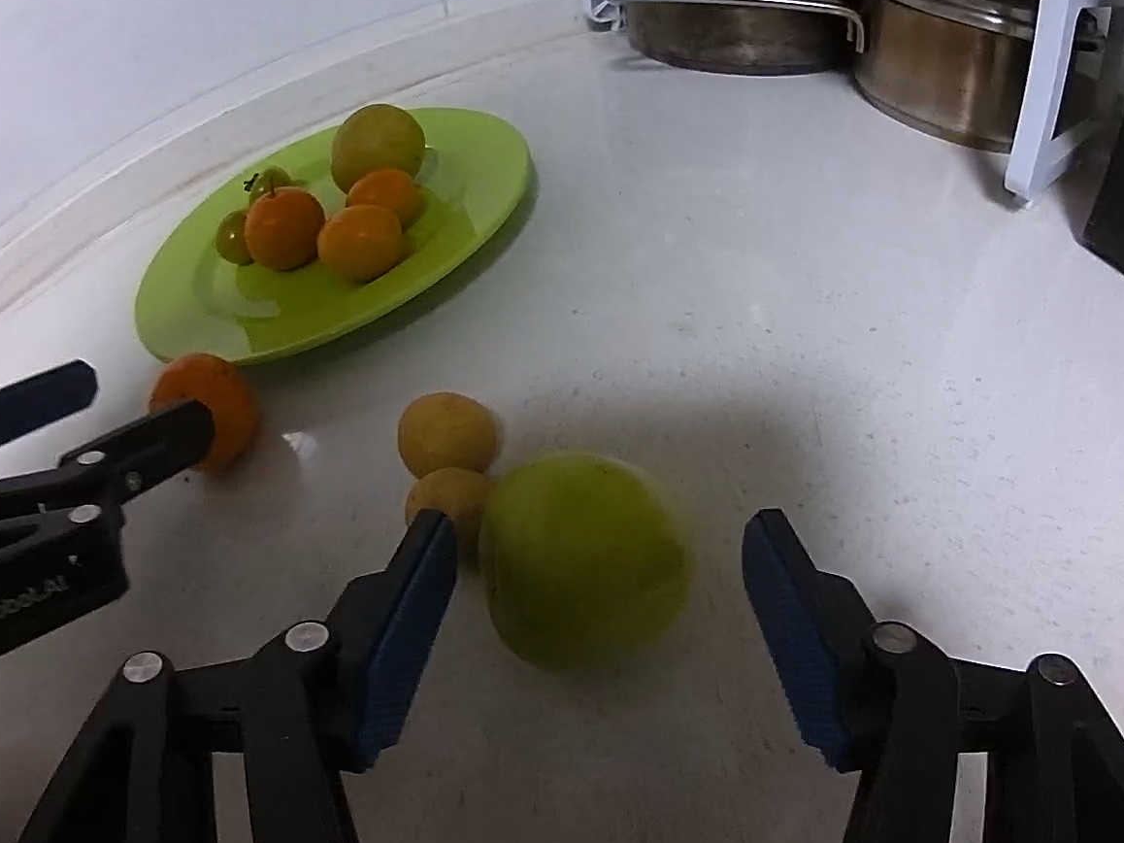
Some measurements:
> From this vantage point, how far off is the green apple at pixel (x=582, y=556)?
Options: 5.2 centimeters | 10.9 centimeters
10.9 centimeters
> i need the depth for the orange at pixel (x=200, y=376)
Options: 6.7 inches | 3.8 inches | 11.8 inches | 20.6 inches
6.7 inches
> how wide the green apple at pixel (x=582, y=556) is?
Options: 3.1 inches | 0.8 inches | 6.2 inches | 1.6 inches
1.6 inches
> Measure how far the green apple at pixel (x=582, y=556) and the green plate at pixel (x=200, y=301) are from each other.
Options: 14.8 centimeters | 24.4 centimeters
24.4 centimeters
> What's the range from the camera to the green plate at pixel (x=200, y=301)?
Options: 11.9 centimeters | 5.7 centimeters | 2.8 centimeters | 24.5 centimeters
24.5 centimeters
